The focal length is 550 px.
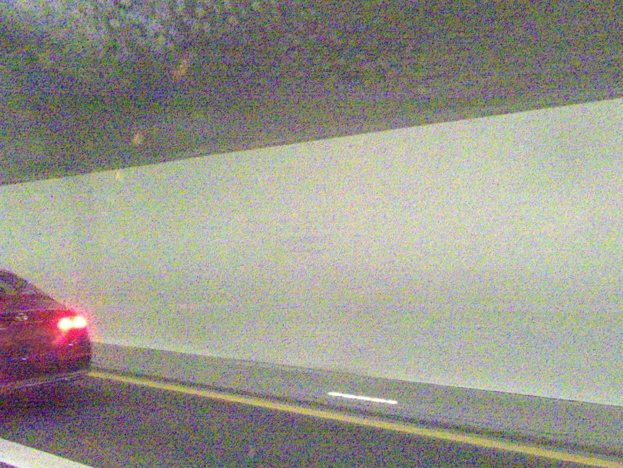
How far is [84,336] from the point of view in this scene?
5028mm

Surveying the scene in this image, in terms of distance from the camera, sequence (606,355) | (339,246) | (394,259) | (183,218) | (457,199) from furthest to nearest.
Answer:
(183,218), (339,246), (394,259), (457,199), (606,355)

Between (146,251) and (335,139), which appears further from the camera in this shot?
(146,251)

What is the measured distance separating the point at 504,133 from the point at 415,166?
3.75 feet

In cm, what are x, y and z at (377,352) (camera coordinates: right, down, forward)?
(85, 144, 691)

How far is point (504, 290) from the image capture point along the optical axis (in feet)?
20.3

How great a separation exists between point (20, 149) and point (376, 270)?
7.95 metres

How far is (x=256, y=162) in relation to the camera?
26.6ft

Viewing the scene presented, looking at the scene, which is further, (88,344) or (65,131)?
(65,131)

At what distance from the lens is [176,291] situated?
30.3 ft

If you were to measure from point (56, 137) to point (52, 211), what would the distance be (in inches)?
64.6

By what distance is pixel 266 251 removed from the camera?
26.9 ft

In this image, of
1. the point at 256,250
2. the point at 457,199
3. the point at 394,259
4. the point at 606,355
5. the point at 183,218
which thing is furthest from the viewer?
the point at 183,218

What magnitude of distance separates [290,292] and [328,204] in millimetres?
1345

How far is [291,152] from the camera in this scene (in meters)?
7.71

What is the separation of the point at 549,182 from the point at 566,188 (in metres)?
0.18

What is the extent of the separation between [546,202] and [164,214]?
6.12m

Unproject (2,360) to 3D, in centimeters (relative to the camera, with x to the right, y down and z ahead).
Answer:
(-252, 100, 457)

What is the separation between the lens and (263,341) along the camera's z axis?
7949 mm

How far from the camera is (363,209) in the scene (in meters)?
7.26

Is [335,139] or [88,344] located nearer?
[88,344]

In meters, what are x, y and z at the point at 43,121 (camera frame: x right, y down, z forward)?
(-4.86, -1.95, 10.28)

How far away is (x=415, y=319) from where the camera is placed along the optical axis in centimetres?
675
